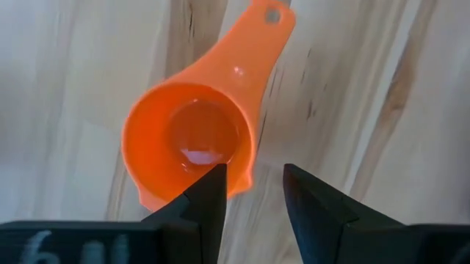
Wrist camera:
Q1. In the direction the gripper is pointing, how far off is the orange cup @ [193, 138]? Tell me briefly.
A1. The orange cup @ [193, 138]: 6.3 cm.

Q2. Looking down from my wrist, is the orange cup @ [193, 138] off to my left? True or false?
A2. True

